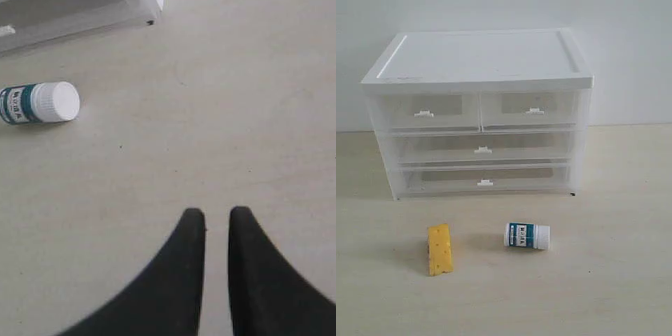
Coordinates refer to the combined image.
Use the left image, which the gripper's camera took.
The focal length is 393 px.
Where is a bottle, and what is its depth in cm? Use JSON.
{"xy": [36, 103], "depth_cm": 35.4}
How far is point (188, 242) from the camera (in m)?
0.092
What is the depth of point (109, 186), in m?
0.313
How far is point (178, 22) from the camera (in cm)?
42.7
